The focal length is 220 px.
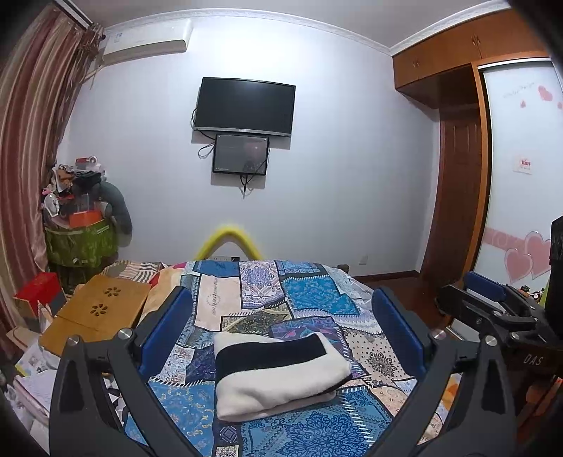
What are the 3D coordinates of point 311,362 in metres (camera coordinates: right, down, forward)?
(0.053, 0.240, 0.328)

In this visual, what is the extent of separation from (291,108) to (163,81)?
3.584 ft

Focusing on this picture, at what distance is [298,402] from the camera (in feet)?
0.878

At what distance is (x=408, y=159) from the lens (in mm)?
1902

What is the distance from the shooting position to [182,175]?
150.1cm

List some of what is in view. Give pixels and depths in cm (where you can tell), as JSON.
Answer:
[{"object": "blue patchwork bedspread", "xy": [306, 295], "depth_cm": 81.1}, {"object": "wardrobe", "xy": [457, 176], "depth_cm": 165.3}, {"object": "cluttered stand", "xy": [81, 218]}, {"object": "TV", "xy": [245, 107], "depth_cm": 141.0}, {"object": "wooden lap desk", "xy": [99, 309]}, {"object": "black band", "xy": [272, 355]}]

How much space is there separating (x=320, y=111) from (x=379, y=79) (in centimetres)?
83.1

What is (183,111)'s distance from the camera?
1.380m

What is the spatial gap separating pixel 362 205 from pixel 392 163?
0.546 m

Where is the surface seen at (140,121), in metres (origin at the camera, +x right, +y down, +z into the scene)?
(-1.130, -0.849, 1.309)

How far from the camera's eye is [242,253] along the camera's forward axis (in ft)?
5.711

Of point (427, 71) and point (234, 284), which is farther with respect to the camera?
point (427, 71)

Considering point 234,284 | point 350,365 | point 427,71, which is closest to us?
point 350,365

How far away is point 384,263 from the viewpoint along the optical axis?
213.3 cm

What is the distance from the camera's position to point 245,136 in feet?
4.801

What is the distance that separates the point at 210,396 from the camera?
314mm

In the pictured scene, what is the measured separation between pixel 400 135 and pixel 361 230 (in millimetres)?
1074

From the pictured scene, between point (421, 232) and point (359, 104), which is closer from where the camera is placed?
point (359, 104)
